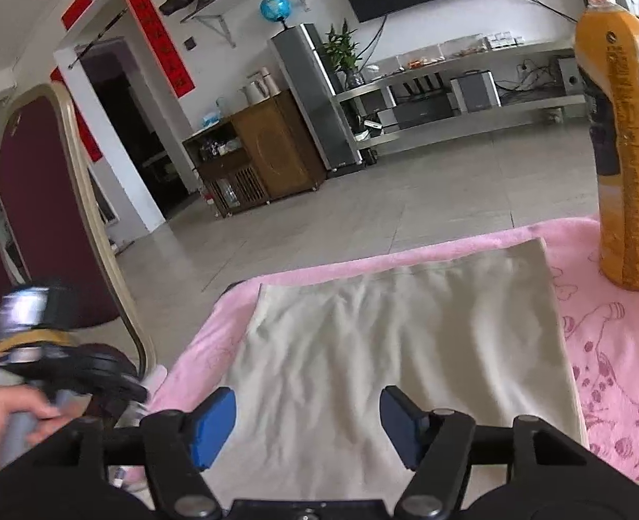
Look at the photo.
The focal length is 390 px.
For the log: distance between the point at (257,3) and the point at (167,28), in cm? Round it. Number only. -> 77
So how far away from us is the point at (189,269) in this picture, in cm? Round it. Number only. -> 213
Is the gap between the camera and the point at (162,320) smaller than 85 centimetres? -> no
